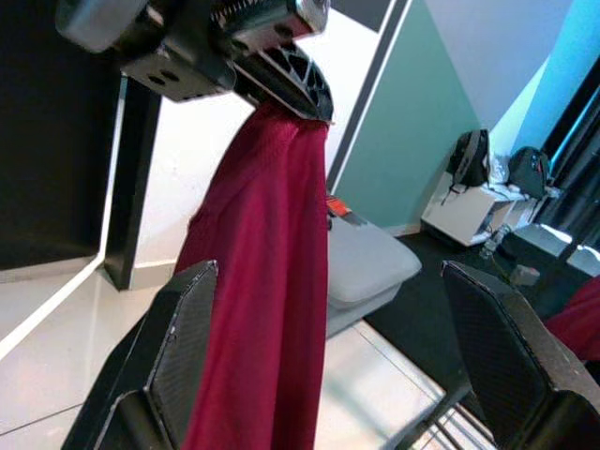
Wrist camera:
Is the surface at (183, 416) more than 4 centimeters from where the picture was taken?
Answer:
yep
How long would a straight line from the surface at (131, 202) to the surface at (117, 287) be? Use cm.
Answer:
29.2
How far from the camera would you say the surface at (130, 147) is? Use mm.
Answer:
1024
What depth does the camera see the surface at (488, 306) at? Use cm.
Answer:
8.5
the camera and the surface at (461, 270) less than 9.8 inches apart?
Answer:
yep
